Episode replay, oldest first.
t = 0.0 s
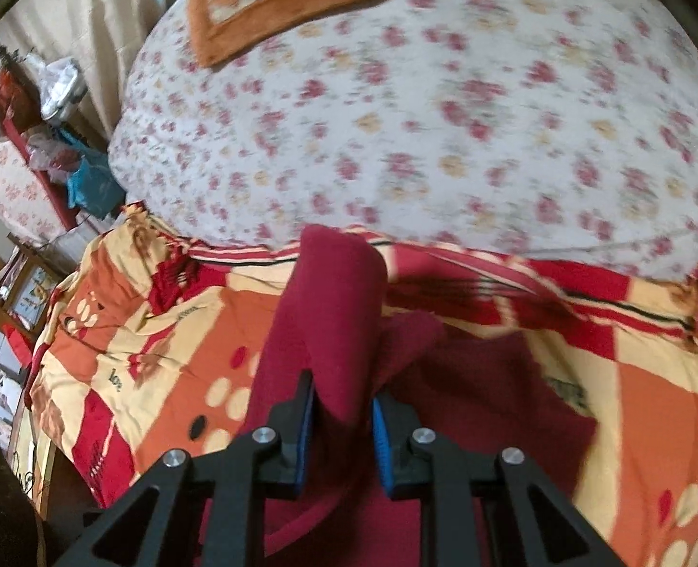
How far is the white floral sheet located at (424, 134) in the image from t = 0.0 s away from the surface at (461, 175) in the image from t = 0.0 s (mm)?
56 mm
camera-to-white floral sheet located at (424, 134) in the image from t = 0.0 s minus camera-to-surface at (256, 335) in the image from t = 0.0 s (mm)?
-79 mm
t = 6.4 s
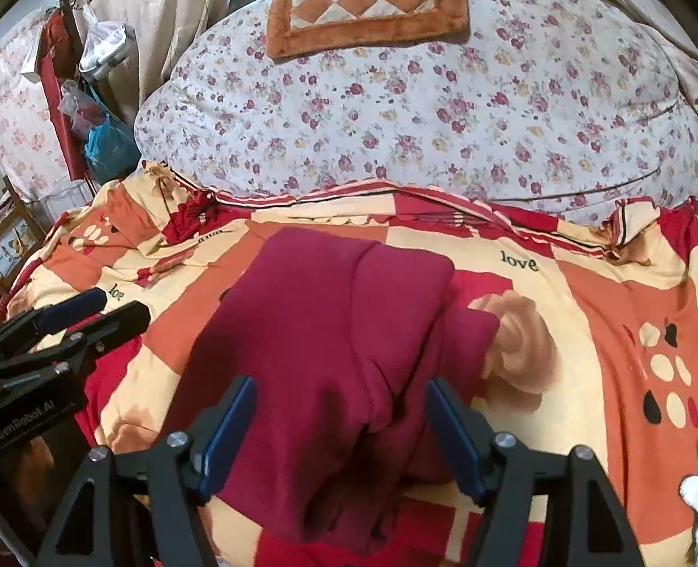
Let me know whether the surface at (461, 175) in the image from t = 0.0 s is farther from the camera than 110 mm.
yep
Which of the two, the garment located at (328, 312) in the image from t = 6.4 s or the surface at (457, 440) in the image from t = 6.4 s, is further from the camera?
the garment located at (328, 312) in the image from t = 6.4 s
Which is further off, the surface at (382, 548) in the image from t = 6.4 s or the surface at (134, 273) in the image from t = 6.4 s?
the surface at (134, 273) in the image from t = 6.4 s
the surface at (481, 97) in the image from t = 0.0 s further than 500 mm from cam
nope
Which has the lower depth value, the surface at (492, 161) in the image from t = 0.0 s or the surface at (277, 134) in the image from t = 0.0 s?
the surface at (492, 161) in the image from t = 0.0 s
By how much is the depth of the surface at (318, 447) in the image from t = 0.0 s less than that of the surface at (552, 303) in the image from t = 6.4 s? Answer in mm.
177 mm
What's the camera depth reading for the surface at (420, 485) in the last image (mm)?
158 mm
